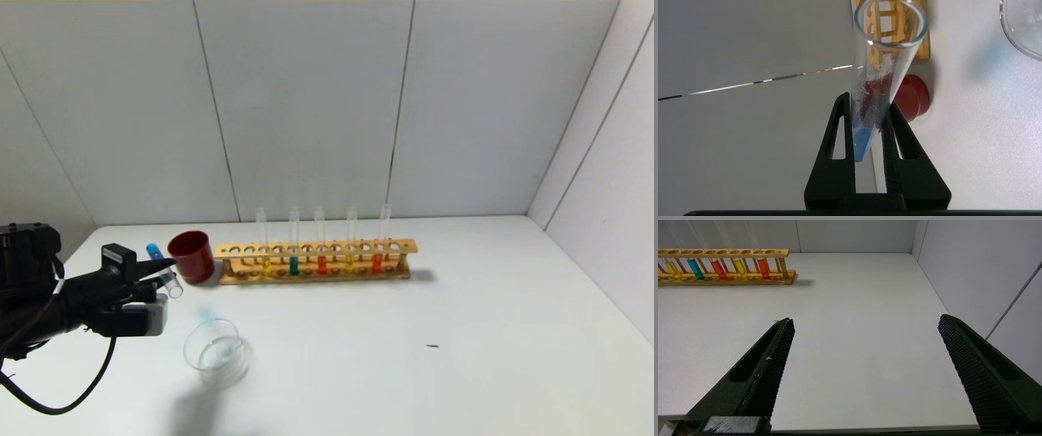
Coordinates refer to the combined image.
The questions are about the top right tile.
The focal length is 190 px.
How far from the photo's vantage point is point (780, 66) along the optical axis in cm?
41.0

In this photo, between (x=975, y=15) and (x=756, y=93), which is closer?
(x=975, y=15)

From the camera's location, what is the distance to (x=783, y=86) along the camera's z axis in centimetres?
41.9

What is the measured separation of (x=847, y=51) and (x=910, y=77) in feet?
0.68

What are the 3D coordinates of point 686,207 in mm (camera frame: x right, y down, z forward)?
(-327, 204, 387)

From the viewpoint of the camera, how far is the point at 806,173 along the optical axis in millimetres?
473

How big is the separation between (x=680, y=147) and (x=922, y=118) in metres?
0.45

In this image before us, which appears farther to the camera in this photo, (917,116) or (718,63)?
(718,63)

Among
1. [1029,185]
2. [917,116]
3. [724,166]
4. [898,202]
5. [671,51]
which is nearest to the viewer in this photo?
[898,202]

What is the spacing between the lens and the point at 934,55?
26.8cm

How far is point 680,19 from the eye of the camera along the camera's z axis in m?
0.34

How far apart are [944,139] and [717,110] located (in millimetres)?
417

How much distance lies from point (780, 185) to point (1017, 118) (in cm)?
45.4

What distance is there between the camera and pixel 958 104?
0.25 meters

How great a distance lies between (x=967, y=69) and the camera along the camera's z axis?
0.756 feet

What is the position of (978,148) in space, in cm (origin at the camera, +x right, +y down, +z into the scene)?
(16.4, 5.3, 24.1)

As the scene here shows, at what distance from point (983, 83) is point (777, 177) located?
1.430 feet

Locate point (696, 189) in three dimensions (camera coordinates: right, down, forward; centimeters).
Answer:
(-30.8, 16.9, 39.0)

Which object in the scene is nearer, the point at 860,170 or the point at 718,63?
the point at 718,63

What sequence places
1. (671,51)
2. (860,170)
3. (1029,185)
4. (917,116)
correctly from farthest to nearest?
(860,170), (671,51), (917,116), (1029,185)

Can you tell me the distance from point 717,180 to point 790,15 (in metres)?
0.38

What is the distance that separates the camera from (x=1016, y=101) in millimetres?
191

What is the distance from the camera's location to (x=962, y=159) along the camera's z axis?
26.7cm
